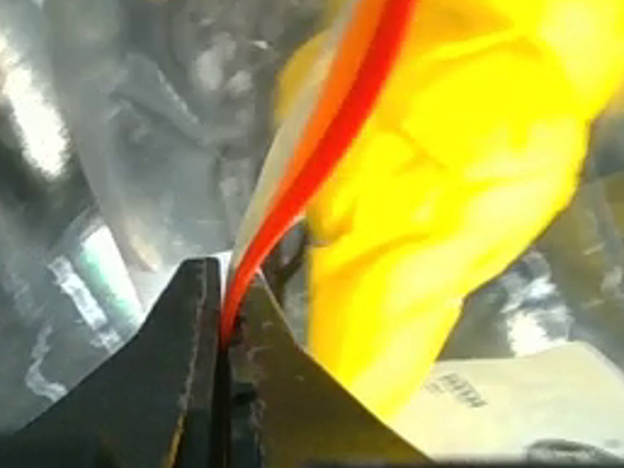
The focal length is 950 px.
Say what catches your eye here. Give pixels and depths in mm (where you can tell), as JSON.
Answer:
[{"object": "yellow fruit", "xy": [479, 122], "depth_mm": 198}, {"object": "orange-red zipper", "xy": [370, 1]}]

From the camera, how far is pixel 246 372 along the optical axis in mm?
97

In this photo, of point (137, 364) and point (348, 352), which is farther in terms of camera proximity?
point (348, 352)

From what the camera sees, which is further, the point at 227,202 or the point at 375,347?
the point at 227,202

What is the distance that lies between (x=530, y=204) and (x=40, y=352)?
158 mm

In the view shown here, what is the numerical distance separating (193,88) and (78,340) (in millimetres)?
87

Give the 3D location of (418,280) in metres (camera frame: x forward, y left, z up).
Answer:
(0.192, -0.021, -0.009)

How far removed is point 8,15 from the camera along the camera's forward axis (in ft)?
0.848

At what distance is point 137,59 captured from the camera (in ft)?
0.940

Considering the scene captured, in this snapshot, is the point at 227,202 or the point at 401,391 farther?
the point at 227,202

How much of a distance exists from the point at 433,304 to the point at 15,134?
0.138 meters

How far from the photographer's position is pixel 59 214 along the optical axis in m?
0.279

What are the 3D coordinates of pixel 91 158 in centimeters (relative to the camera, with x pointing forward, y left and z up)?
(27.9, 6.6, 2.3)

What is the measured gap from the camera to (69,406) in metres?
0.087

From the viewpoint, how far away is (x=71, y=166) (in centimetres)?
27.7

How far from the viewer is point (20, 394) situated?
0.286 m

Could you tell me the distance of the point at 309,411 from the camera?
0.088m

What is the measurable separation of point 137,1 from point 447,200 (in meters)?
0.137
